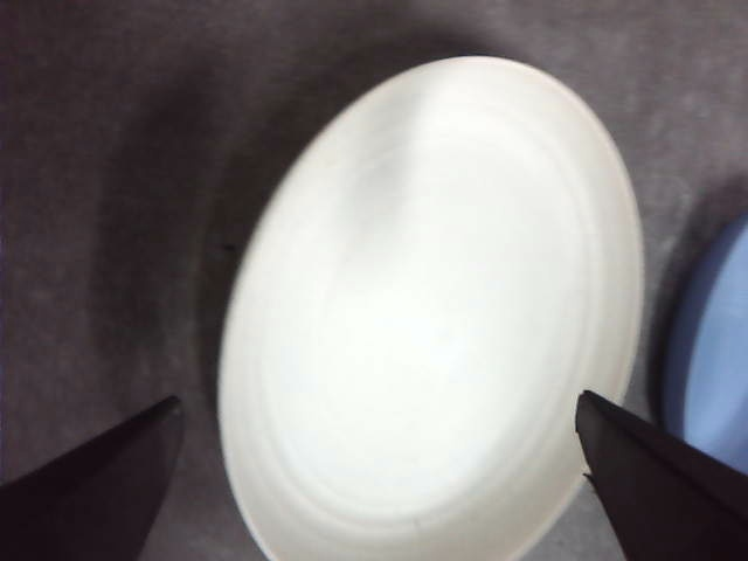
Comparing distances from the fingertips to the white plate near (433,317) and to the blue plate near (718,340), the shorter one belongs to the white plate.
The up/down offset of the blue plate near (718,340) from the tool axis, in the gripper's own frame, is 91 mm down.
